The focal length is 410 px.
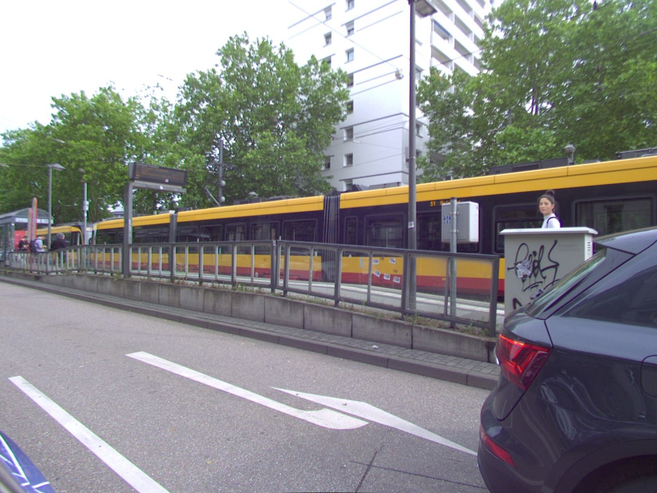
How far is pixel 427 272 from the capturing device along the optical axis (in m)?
11.5

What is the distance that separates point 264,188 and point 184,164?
729 cm

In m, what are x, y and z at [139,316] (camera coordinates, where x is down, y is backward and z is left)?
(1.54, -9.30, 4.26)

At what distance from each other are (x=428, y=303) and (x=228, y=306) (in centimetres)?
384

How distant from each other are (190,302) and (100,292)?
16.6ft

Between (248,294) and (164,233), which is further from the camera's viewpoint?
(164,233)

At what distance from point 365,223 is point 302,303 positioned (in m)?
6.92

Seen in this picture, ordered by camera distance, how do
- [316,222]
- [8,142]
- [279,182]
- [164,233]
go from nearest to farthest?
[316,222] < [164,233] < [279,182] < [8,142]

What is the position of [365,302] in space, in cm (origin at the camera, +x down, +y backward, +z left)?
(78, -591, -54)

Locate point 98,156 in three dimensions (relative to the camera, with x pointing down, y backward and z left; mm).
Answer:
(-8483, -39877, 22231)

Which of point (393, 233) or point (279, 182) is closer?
point (393, 233)

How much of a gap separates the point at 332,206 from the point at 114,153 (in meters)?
34.8

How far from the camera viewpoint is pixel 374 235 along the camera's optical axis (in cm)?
1556

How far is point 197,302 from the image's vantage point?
8711mm

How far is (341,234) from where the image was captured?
542 inches

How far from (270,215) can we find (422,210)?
6.68 m

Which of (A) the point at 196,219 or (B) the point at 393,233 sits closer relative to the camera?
(B) the point at 393,233

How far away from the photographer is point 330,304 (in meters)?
6.39

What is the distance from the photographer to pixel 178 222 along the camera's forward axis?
69.5 ft

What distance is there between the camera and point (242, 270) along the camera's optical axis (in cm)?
1743

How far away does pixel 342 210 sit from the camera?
13.8 metres

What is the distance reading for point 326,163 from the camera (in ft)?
152

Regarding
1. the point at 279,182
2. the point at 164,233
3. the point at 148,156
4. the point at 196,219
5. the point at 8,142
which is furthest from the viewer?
the point at 8,142
